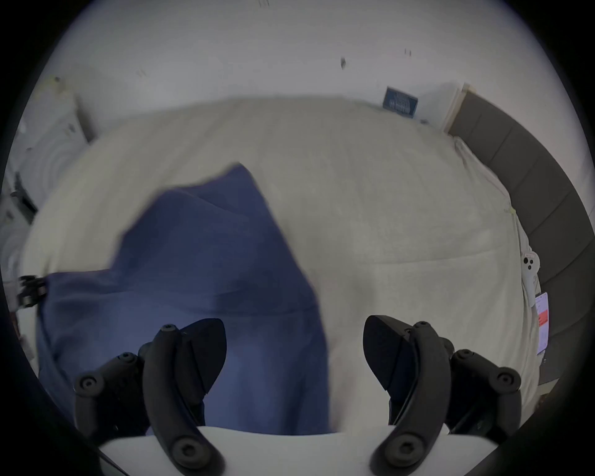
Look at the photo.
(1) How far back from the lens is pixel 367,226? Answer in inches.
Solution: approx. 7.2 in
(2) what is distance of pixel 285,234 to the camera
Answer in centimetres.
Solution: approx. 16.9 cm
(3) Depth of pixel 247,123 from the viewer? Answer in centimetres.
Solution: approx. 28.8 cm
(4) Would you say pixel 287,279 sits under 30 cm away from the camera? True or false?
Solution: true
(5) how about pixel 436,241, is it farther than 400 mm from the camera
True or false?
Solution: false
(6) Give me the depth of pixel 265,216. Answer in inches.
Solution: approx. 6.9 in
